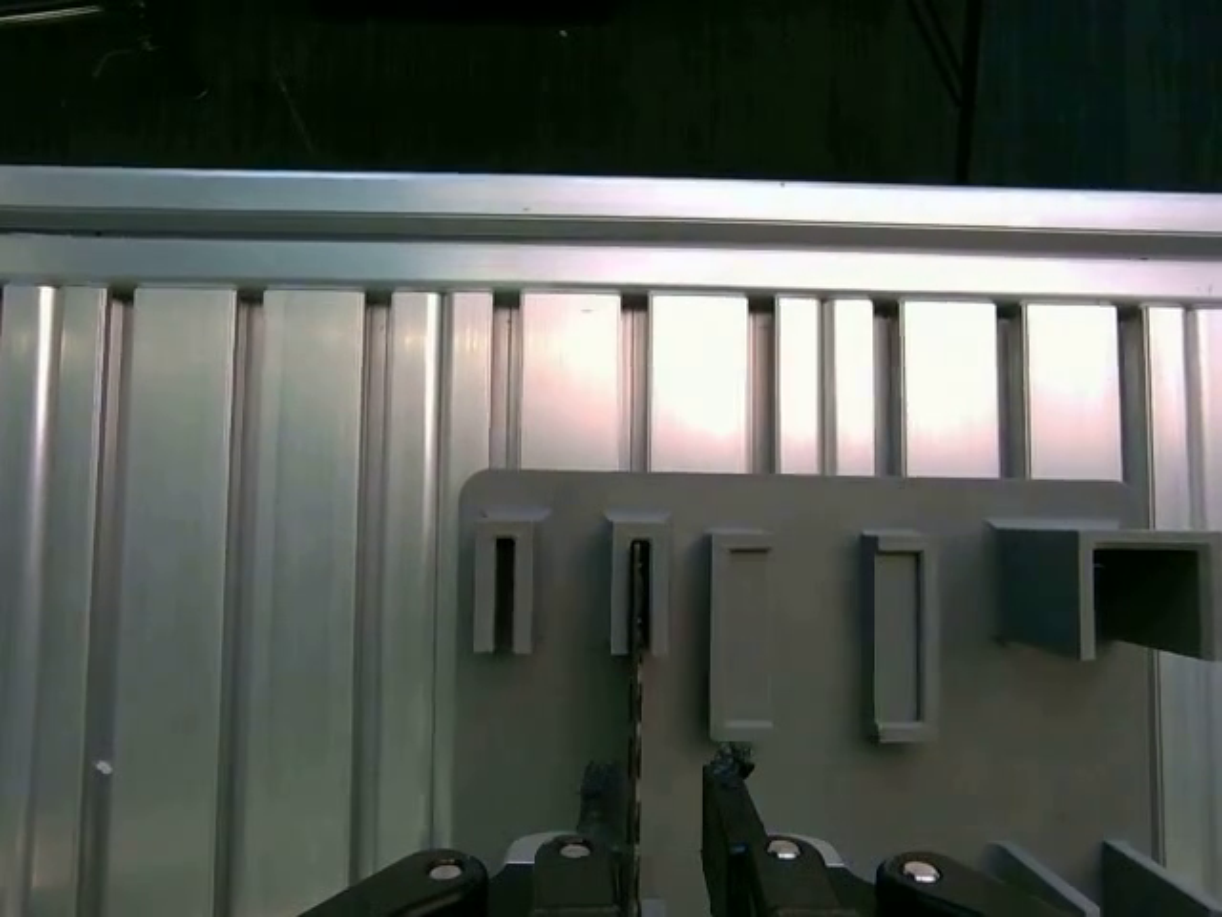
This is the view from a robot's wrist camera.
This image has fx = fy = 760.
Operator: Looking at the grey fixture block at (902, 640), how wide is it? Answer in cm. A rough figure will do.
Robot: 2cm.
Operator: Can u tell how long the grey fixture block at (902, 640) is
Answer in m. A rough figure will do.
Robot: 0.06m.
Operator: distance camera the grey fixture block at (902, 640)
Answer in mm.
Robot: 216mm.
